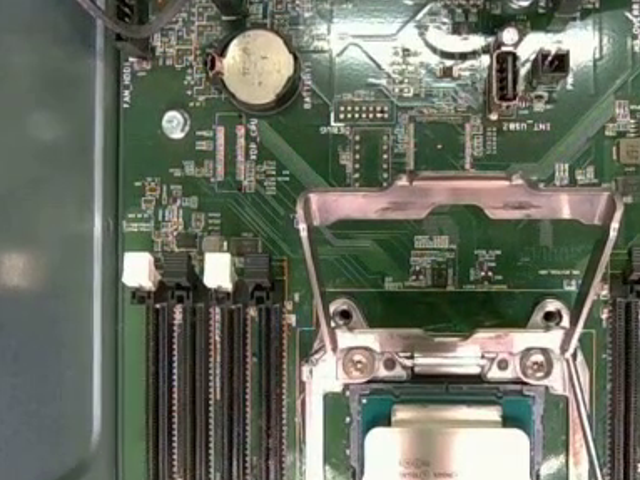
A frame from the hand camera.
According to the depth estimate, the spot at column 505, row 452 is 0.163 meters from the camera.
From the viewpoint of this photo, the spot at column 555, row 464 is 0.168 meters away.
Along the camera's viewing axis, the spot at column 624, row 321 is 0.166 meters out.
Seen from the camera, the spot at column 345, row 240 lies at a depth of 0.180 meters.
